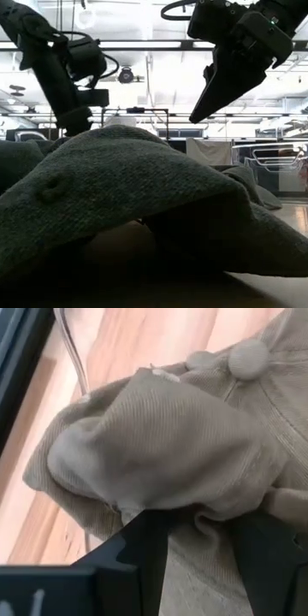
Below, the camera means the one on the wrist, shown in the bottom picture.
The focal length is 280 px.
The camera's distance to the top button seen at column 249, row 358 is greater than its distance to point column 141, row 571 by 49 mm.
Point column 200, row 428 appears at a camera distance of 84 mm.
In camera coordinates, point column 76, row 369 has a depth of 208 mm.
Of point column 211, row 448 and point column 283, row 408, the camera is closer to point column 211, row 448.
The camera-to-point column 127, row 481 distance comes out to 88 mm.
